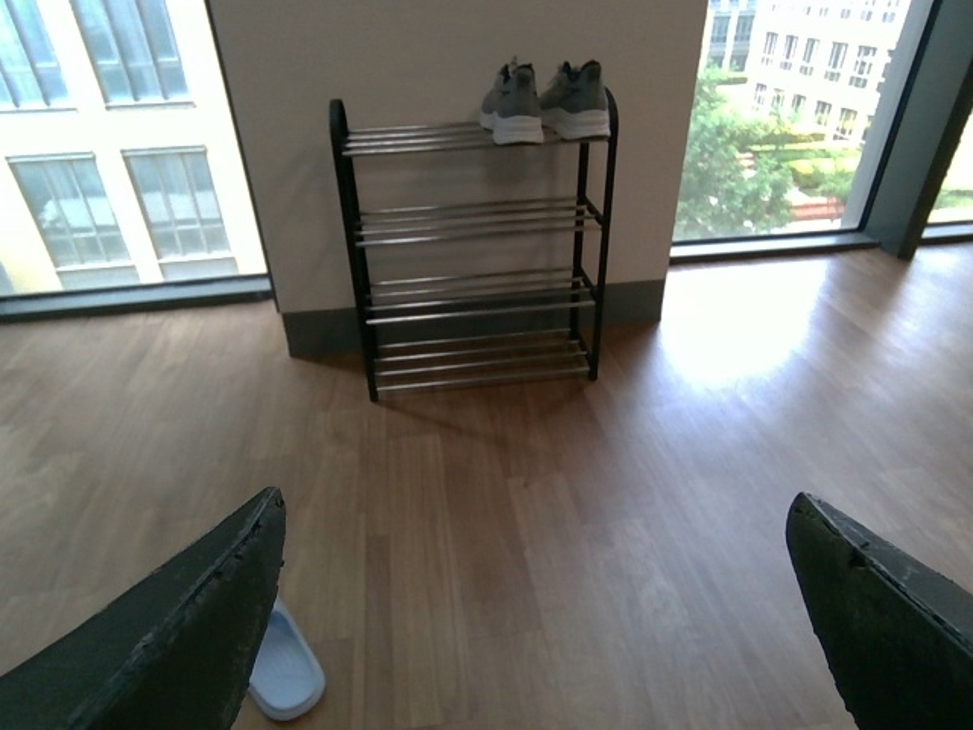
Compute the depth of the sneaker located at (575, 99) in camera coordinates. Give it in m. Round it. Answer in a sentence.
From the viewpoint of this photo, the sneaker located at (575, 99) is 0.90 meters away.

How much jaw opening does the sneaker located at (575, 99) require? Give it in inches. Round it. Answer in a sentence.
From the image, the width of the sneaker located at (575, 99) is estimated at 4 inches.

